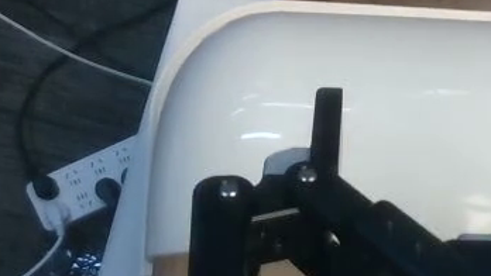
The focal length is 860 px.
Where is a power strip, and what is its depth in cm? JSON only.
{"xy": [78, 178], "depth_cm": 137.7}
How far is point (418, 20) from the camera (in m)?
0.396
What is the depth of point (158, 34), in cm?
142.4
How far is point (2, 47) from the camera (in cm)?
142.2
